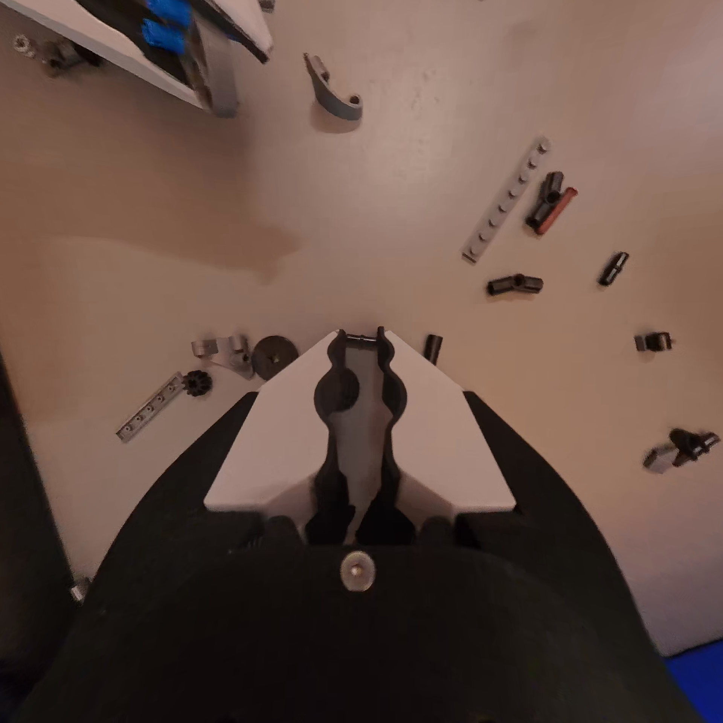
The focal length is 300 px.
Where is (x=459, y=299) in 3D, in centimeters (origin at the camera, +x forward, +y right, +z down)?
(15.4, 5.0, -3.2)

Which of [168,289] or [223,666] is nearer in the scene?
[223,666]

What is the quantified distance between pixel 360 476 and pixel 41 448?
17.5cm

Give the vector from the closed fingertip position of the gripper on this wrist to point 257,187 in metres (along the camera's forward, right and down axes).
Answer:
(0.000, -0.053, -0.073)

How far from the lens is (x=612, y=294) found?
0.152m

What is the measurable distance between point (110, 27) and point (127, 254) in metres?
0.099

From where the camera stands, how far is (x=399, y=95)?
147 millimetres

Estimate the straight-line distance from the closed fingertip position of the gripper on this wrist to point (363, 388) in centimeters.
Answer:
3.0

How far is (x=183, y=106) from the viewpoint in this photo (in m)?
0.150

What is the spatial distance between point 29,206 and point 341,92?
16.9 centimetres

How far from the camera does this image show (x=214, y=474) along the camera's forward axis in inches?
2.71

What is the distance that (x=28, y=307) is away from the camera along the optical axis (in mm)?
160

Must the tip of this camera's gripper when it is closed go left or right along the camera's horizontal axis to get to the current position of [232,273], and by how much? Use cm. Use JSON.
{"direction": "left", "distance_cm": 6.7}

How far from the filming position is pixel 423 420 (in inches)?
3.30

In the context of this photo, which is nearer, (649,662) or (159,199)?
(649,662)

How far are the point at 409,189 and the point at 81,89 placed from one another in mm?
170

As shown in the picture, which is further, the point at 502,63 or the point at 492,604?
the point at 502,63

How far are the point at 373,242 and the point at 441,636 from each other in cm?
14.9

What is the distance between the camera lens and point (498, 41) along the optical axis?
14.4 cm

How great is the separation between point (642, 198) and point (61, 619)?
0.371 m

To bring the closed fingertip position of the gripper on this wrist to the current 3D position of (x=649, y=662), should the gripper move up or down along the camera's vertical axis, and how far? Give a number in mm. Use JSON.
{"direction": "down", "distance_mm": 58}

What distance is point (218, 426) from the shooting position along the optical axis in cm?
8.1

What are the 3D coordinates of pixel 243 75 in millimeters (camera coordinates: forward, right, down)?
(148, -58, -140)

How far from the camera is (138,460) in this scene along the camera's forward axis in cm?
16.6

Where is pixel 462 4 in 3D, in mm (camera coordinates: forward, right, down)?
(143, 47, -168)
